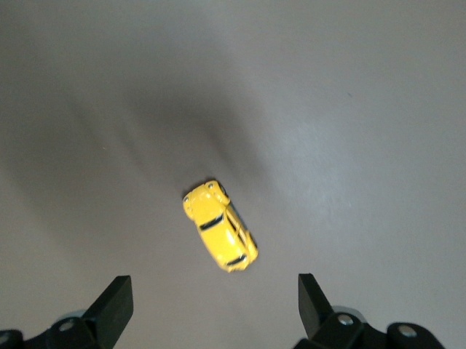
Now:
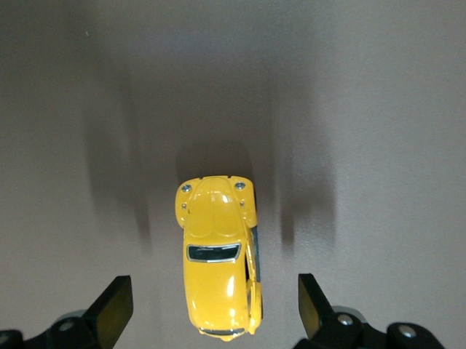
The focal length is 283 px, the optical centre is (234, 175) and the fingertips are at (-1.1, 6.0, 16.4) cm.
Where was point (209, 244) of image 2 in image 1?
[208, 220]
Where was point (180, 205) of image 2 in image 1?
[186, 208]
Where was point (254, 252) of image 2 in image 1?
[235, 214]
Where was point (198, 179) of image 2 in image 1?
[191, 193]
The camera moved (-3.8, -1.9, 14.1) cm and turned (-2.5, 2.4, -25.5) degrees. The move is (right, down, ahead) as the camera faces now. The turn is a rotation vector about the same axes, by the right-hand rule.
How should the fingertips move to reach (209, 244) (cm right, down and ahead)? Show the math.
Same point in image 1: (208, 220)
Lens distortion: small
With the camera's turn undone = (208, 220) rotated by (2.5, -2.4, 25.5) degrees = (182, 190)
Disparity in y = 190 − 244 = -54 px
Pixels from centre = 190 − 175 = 15 px
Depth = (focal length × move down − pixels from centre × move ahead) ÷ disparity = (283 × (-1.9) − 15 × 14.1) ÷ (-54) = (-537.7 − 211.5) ÷ (-54) = -749.2 ÷ (-54) = 13.9 cm
Right of the camera = (x − centre x) × depth ÷ focal length = (209 − 234) × 13.9 ÷ 283 = -1.2 cm
Down from the camera = (y − centre y) × depth ÷ focal length = (244 − 175) × 13.9 ÷ 283 = 3.4 cm
From the fingertips = (right, down, depth) − fingertips = (-1.2, 3.4, 13.9) − (-1.1, 6.0, 16.4) = (-0.1, -2.6, -2.5) cm
Is that point where the fingertips would close? no
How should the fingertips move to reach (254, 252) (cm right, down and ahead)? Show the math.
Same point in image 1: (235, 214)
Lens distortion: small
With the camera's turn undone = (235, 214) rotated by (2.5, -2.4, 25.5) degrees = (209, 196)
Disparity in y = 196 − 252 = -56 px
Pixels from centre = 196 − 175 = 21 px
Depth = (focal length × move down − pixels from centre × move ahead) ÷ disparity = (283 × (-1.9) − 21 × 14.1) ÷ (-56) = (-537.7 − 296.1) ÷ (-56) = -833.8 ÷ (-56) = 14.9 cm
Right of the camera = (x − centre x) × depth ÷ focal length = (254 − 234) × 14.9 ÷ 283 = 1.1 cm
Down from the camera = (y − centre y) × depth ÷ focal length = (252 − 175) × 14.9 ÷ 283 = 4.1 cm
From the fingertips = (right, down, depth) − fingertips = (1.1, 4.1, 14.9) − (-1.1, 6.0, 16.4) = (2.2, -1.9, -1.5) cm
Is that point where the fingertips would close? no
